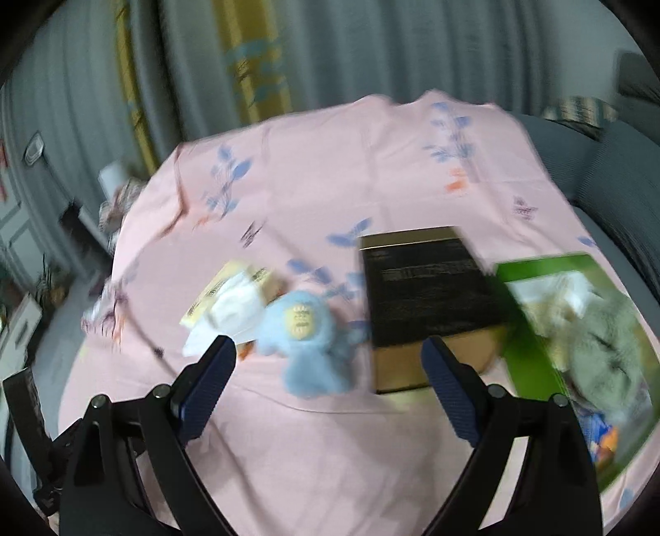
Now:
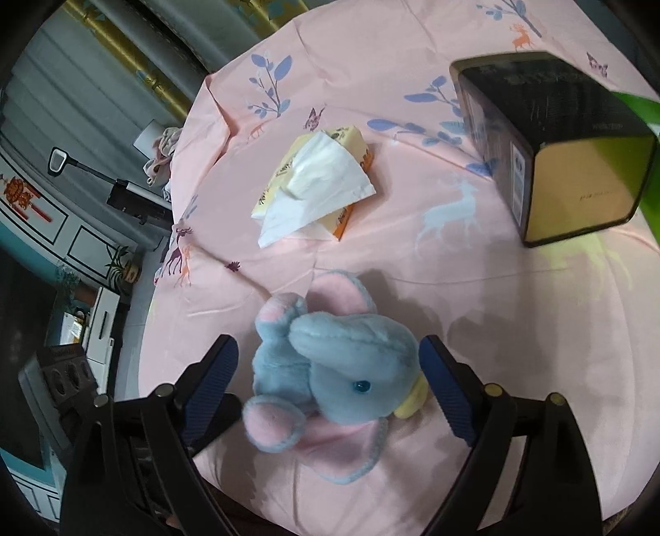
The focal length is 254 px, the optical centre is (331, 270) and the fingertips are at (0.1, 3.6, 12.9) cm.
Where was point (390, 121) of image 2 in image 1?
[306, 262]
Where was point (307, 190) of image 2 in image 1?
[224, 321]
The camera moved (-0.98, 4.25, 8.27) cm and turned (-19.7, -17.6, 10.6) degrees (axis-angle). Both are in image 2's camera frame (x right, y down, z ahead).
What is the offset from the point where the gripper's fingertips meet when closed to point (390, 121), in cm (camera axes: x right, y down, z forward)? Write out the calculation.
Match in image 1: (306, 262)
Lens distortion: too large to triangulate
Estimated depth ~ 26.0 cm
Right of the camera ~ 7.1 cm
Down from the camera ~ -17.9 cm
From the fingertips = (right, down, depth) - fingertips = (7.1, -17.9, 26.0) - (0.1, 3.6, 12.9) = (7.0, -21.5, 13.1) cm
Between the fingers? no
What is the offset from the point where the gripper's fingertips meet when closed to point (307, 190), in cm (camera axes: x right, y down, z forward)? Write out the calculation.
Match in image 1: (224, 321)
Lens distortion: too large to triangulate
Estimated depth ~ 20.0 cm
Right of the camera ~ -2.0 cm
Down from the camera ~ -6.5 cm
From the fingertips = (right, down, depth) - fingertips = (-2.0, -6.5, 20.0) - (0.1, 3.6, 12.9) = (-2.1, -10.1, 7.1) cm
Between the fingers? no
